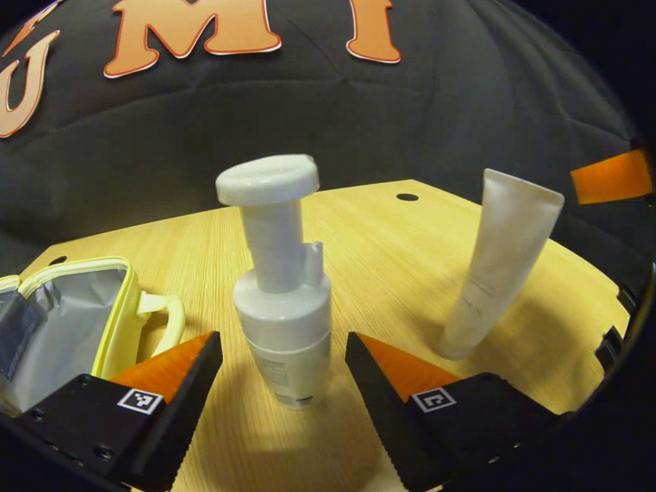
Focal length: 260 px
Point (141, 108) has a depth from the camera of 32.3cm.
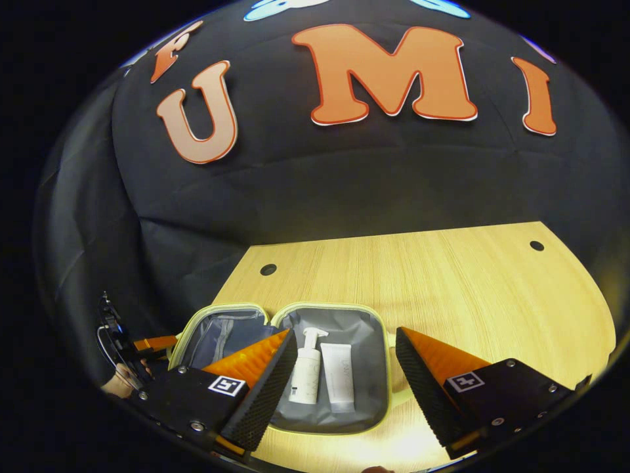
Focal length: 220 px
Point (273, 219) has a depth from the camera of 61.8cm.
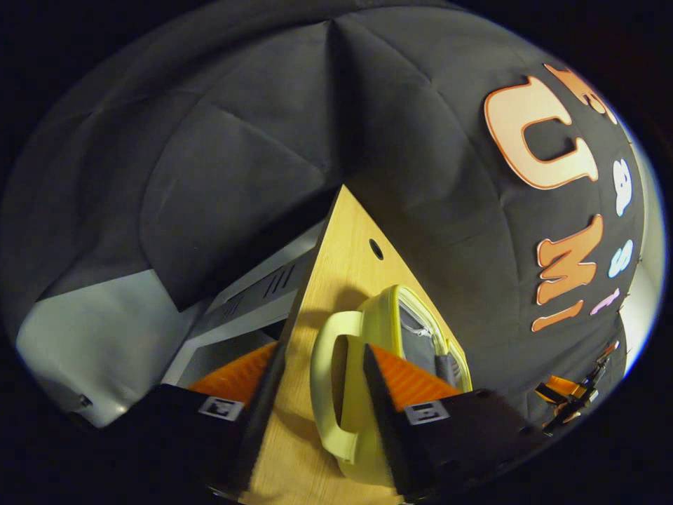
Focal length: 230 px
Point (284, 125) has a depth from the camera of 41.3cm.
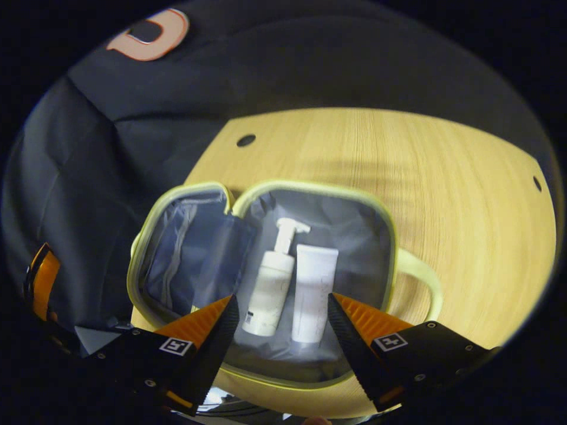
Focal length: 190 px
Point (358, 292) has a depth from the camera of 20.0cm.
